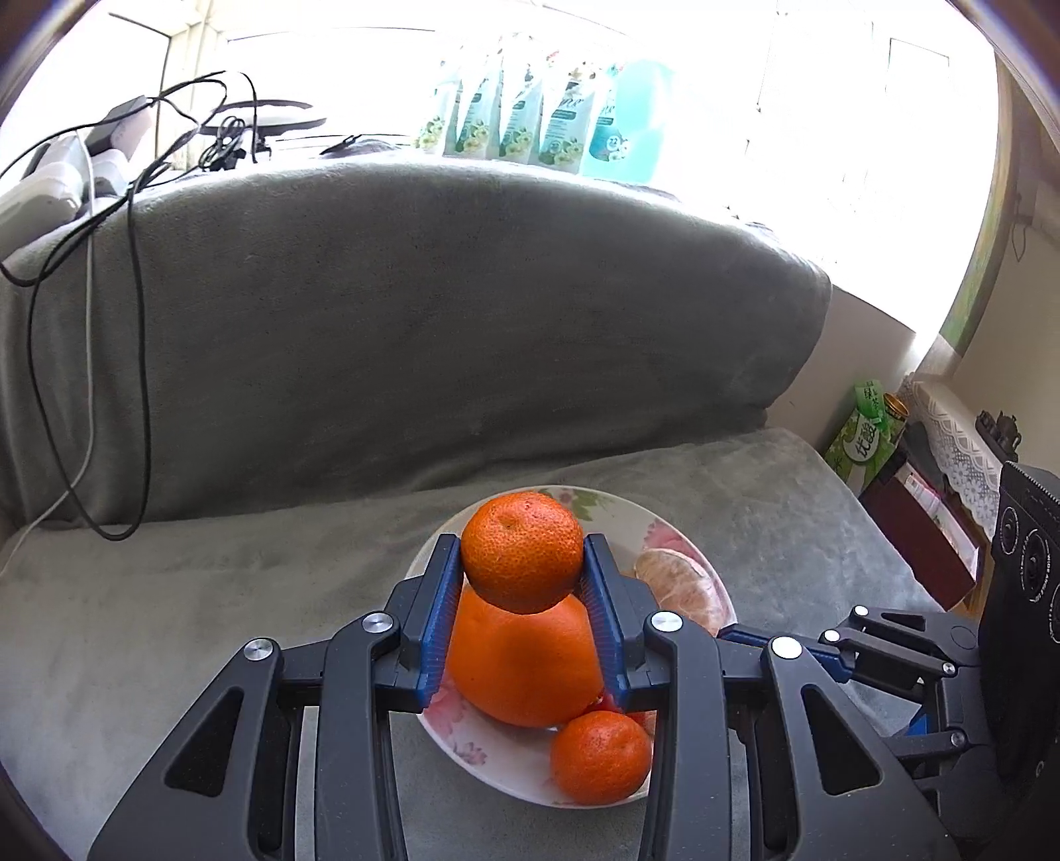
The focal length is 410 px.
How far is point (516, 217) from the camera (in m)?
0.19
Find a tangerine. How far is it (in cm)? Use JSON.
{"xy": [522, 554], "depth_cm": 10.5}
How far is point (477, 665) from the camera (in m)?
0.14
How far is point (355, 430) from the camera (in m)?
0.24
